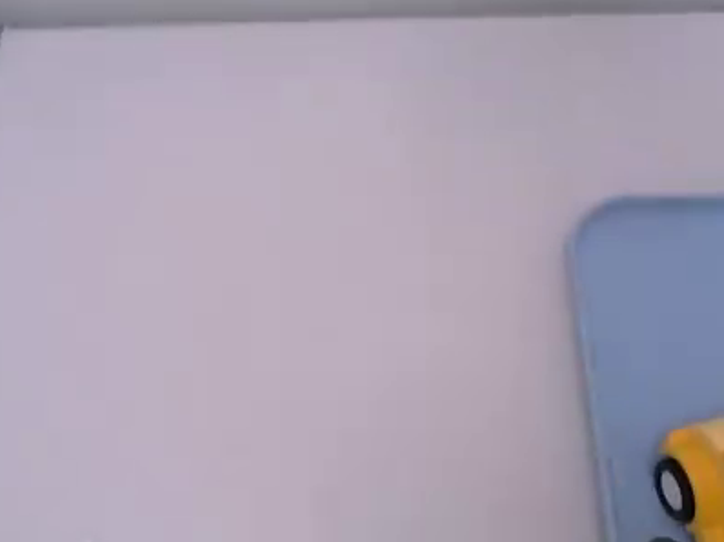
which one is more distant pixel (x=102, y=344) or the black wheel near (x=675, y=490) It's pixel (x=102, y=344).
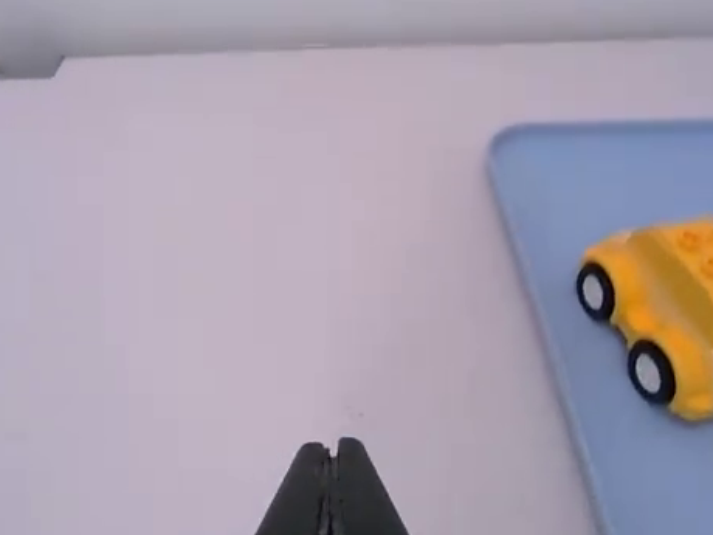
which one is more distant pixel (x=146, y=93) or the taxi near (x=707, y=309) It's pixel (x=146, y=93).
